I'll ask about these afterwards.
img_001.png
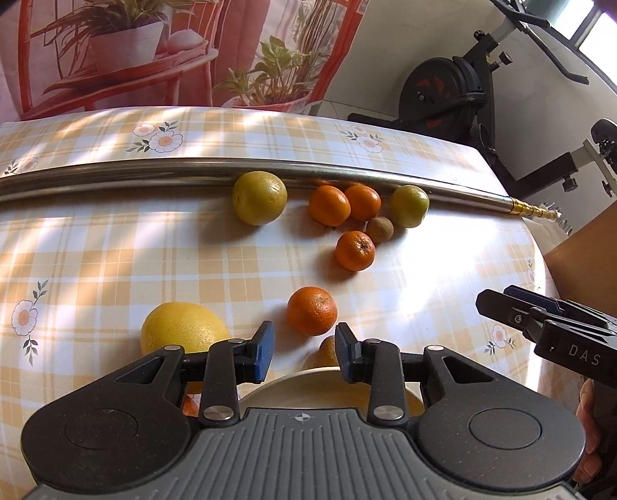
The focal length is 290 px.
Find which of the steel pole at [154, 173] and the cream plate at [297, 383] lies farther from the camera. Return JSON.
{"answer": "steel pole"}

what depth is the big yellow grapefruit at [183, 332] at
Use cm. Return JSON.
{"answer_cm": 14.7}

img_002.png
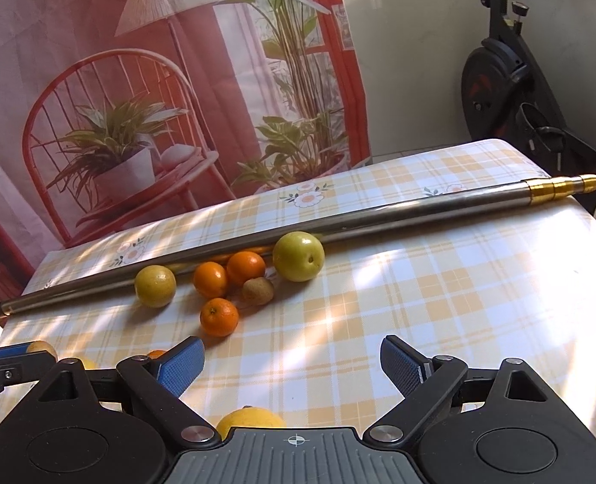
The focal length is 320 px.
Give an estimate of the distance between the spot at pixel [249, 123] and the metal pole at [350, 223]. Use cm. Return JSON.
{"answer_cm": 56.1}

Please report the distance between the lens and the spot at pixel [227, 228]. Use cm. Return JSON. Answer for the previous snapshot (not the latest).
{"answer_cm": 24.6}

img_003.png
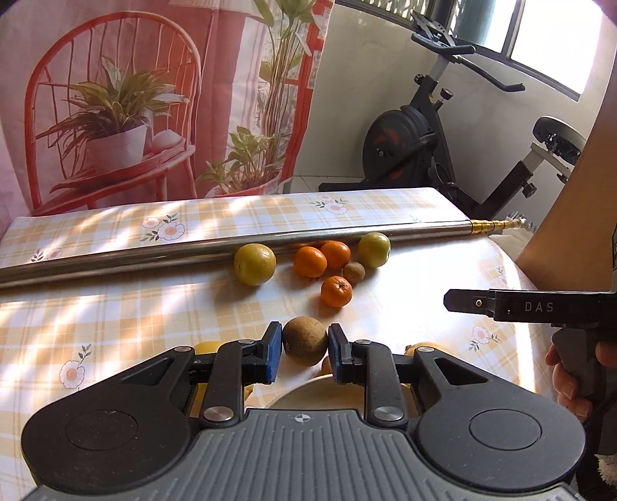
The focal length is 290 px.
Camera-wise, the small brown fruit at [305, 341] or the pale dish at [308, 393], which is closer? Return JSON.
{"answer": "small brown fruit"}

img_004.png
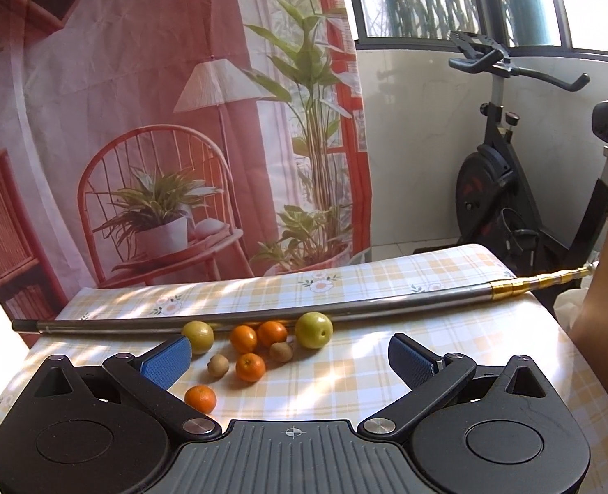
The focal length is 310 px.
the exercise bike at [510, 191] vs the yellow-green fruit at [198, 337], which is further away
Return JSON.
{"answer": "exercise bike"}

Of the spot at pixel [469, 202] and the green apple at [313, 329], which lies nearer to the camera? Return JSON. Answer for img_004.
{"answer": "green apple at [313, 329]"}

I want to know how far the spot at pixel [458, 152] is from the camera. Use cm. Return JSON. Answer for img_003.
{"answer_cm": 116.7}

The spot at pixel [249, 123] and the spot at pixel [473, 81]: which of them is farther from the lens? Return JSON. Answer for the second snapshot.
{"answer": "spot at pixel [473, 81]"}

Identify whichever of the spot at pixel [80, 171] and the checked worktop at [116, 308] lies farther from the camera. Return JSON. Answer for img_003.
{"answer": "spot at pixel [80, 171]"}

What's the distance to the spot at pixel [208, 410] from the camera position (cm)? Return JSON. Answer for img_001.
{"answer_cm": 6.1}

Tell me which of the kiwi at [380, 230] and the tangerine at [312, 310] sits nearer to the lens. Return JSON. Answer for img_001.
{"answer": "tangerine"}

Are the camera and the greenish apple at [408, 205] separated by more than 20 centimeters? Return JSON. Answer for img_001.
{"answer": true}

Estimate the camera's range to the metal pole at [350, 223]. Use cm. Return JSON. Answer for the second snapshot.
{"answer_cm": 32.1}

